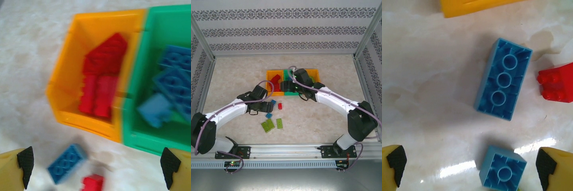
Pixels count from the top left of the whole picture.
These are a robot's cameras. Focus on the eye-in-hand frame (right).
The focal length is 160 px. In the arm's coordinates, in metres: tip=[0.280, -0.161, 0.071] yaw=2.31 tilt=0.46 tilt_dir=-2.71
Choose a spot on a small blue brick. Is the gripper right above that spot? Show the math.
Small blue brick: at (503, 172)
Going straight down, the gripper lands at: (461, 130)
Gap right in the image ≈ 0.036 m
Gap up in the image ≈ -0.034 m
Image right, in the arm's axes = (cos(yaw), sin(yaw)) = (cos(2.31), sin(2.31)) = (-0.674, 0.739)
Image up, in the arm's axes = (-sin(yaw), cos(yaw)) = (-0.739, -0.674)
Move = gap right * image right + gap up * image up = 0.036 * (-0.674, 0.739) + (-0.034) * (-0.739, -0.674) = (0.001, 0.050) m
Target = tip + move = (0.280, -0.161) + (0.001, 0.050) = (0.281, -0.111) m
Distance to move = sqrt(0.001^2 + 0.050^2) = 0.050 m
Lined up (within 0.02 m)? 0.050 >= 0.02, so no
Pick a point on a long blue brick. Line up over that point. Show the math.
Long blue brick: at (504, 84)
Going straight down, the gripper lands at: (461, 130)
Gap right in the image ≈ 0.034 m
Gap up in the image ≈ 0.045 m
Image right, in the arm's axes = (cos(yaw), sin(yaw)) = (cos(2.31), sin(2.31)) = (-0.674, 0.739)
Image up, in the arm's axes = (-sin(yaw), cos(yaw)) = (-0.739, -0.674)
Move = gap right * image right + gap up * image up = 0.034 * (-0.674, 0.739) + 0.045 * (-0.739, -0.674) = (-0.056, -0.005) m
Target = tip + move = (0.280, -0.161) + (-0.056, -0.005) = (0.224, -0.166) m
Distance to move = sqrt((-0.056)^2 + (-0.005)^2) = 0.056 m
Lined up to begin with (within 0.02 m)? 0.056 >= 0.02, so no
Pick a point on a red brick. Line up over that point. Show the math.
Red brick: at (563, 81)
Going straight down, the gripper lands at: (461, 130)
Gap right in the image ≈ 0.082 m
Gap up in the image ≈ 0.047 m
Image right, in the arm's axes = (cos(yaw), sin(yaw)) = (cos(2.31), sin(2.31)) = (-0.674, 0.739)
Image up, in the arm's axes = (-sin(yaw), cos(yaw)) = (-0.739, -0.674)
Move = gap right * image right + gap up * image up = 0.082 * (-0.674, 0.739) + 0.047 * (-0.739, -0.674) = (-0.090, 0.029) m
Target = tip + move = (0.280, -0.161) + (-0.090, 0.029) = (0.190, -0.132) m
Distance to move = sqrt((-0.090)^2 + 0.029^2) = 0.095 m
Lined up to begin with (within 0.02 m)? 0.095 >= 0.02, so no
